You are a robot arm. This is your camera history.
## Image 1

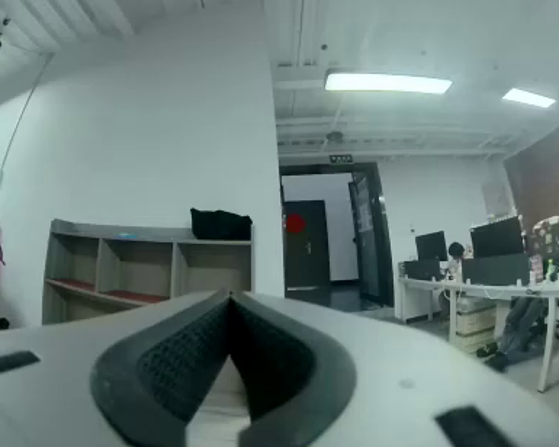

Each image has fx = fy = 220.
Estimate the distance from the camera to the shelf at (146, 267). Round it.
About 76 cm.
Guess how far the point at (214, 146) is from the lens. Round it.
About 85 cm.
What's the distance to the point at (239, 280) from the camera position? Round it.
About 78 cm.
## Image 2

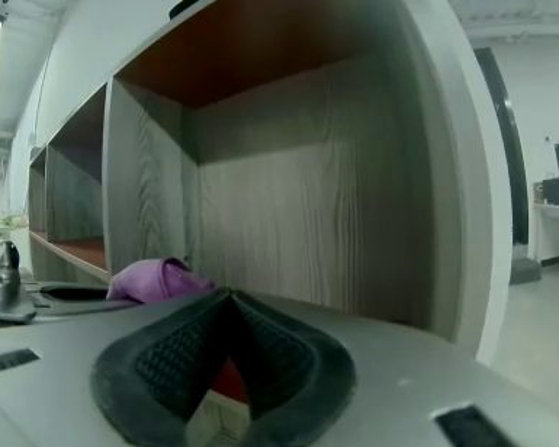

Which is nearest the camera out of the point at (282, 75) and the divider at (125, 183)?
The divider at (125, 183).
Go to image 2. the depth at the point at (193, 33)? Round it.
About 12 cm.
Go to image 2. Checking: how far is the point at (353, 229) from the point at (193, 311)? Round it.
About 17 cm.
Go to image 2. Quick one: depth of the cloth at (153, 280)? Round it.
About 14 cm.
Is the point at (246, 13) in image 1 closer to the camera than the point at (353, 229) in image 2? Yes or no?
No.
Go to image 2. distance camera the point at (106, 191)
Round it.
About 16 cm.
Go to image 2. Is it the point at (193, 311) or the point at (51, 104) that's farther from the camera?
The point at (51, 104).
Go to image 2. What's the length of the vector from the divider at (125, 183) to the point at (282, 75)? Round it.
About 21 cm.
